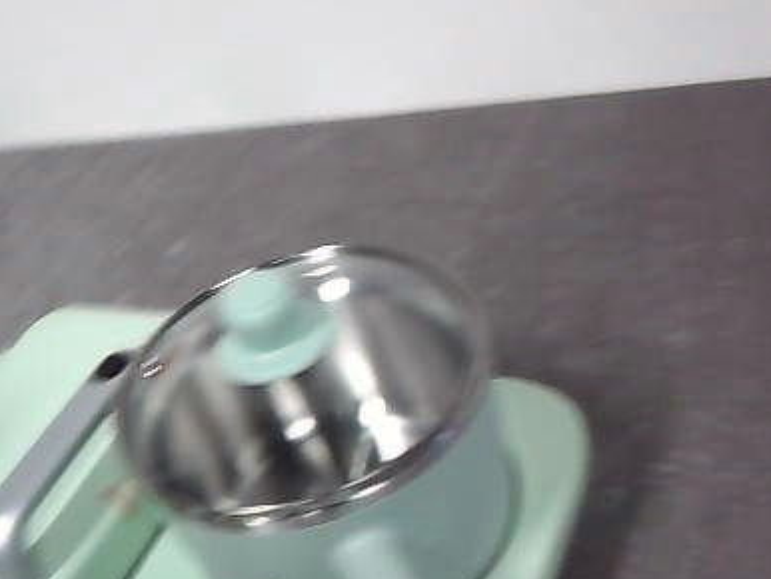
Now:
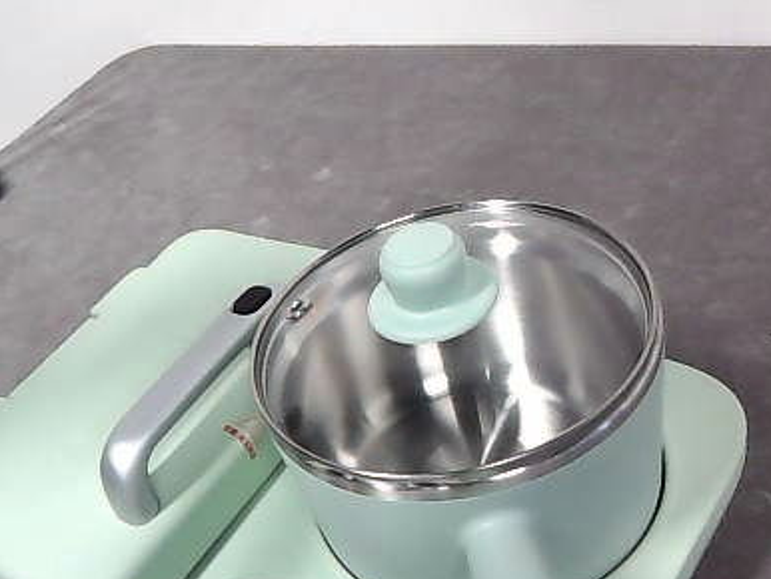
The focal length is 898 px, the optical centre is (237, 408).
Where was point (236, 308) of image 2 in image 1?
[98, 376]
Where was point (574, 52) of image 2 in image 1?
[393, 119]
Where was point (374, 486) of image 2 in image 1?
[248, 523]
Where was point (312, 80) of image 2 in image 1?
[158, 164]
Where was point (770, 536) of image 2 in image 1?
[618, 527]
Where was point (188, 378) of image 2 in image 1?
[60, 447]
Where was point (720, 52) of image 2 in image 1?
[519, 107]
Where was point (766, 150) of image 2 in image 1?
[569, 188]
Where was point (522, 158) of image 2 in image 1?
[359, 216]
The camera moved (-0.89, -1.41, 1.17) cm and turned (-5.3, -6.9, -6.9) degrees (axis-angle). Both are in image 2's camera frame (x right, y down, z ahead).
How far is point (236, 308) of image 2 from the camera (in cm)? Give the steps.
Match in image 1: (98, 376)
Lens distortion: small
With the camera's turn undone = (98, 376) rotated by (5.3, 6.9, 6.9) degrees = (216, 283)
Shift in y = 283 - 308 = -25 px
Pixels from centre = 283 - 408 = -125 px
Depth = (focal length * move down - pixels from centre * move ahead) / shift = (898 * (-1.41) - (-125) * 1.17) / (-25) = (-1266.18 - (-146.25)) / (-25) = -1119.93 / (-25) = 44.8 cm
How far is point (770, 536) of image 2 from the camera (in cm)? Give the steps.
Match in image 1: (618, 527)
Lens distortion: small
With the camera's turn undone = (618, 527) rotated by (5.3, 6.9, 6.9) degrees = (735, 502)
Shift in x = 735 - 770 = -35 px
Pixels from centre = 735 - 237 = 498 px
Depth = (focal length * move right - pixels from centre * move ahead) / shift = (898 * (-0.89) - 498 * 1.17) / (-35) = (-799.22 - 582.66) / (-35) = -1381.88 / (-35) = 39.5 cm
